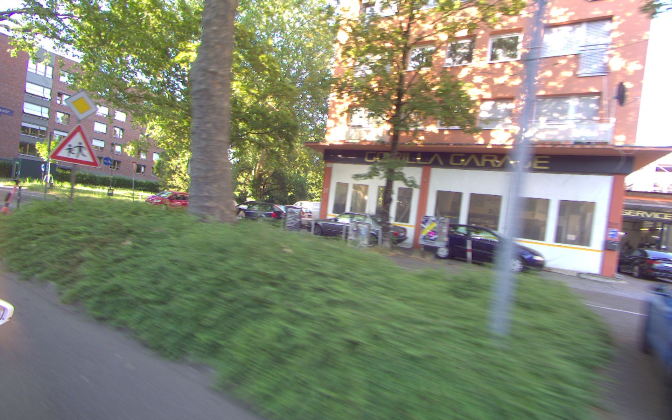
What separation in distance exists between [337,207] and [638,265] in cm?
1474

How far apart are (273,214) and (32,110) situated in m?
58.8

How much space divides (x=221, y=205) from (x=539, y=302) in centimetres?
514

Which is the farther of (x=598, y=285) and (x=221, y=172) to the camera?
(x=598, y=285)

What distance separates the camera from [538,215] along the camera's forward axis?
14024 mm

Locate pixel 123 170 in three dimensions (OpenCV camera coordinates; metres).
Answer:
(-41.80, -9.21, 67.40)

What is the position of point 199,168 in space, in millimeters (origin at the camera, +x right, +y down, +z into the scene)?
(-2453, -870, 6125)

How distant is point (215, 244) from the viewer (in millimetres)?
4216

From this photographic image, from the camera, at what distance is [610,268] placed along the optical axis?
505 inches

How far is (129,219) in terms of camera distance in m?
6.38

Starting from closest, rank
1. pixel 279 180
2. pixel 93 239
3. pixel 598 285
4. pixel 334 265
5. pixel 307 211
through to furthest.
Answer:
pixel 334 265 < pixel 93 239 < pixel 598 285 < pixel 307 211 < pixel 279 180

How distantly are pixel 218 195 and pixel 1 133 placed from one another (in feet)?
221

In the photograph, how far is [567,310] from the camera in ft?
15.4

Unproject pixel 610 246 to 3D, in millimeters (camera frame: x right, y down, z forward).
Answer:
(10087, 969, 12772)

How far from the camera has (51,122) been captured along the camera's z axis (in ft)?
186

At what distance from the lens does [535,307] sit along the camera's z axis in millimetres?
4037

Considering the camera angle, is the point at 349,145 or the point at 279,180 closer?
the point at 349,145

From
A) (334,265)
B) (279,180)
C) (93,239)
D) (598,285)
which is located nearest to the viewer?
(334,265)

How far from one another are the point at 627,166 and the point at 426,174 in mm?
7424

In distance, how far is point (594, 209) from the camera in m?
13.1

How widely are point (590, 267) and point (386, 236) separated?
7852 millimetres

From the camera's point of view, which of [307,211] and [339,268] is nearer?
[339,268]

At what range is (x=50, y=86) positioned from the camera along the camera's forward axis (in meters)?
56.1
